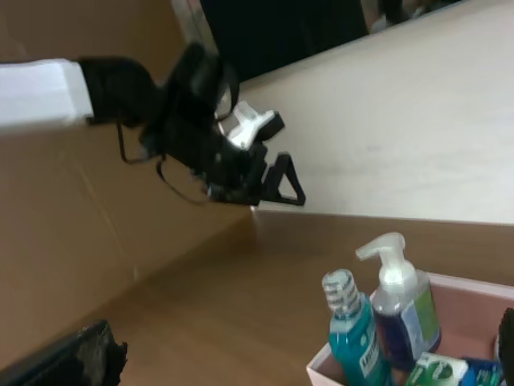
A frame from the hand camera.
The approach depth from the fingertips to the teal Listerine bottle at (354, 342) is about 197 millimetres.
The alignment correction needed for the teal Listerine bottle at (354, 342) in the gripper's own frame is 60 millimetres right and 199 millimetres down.
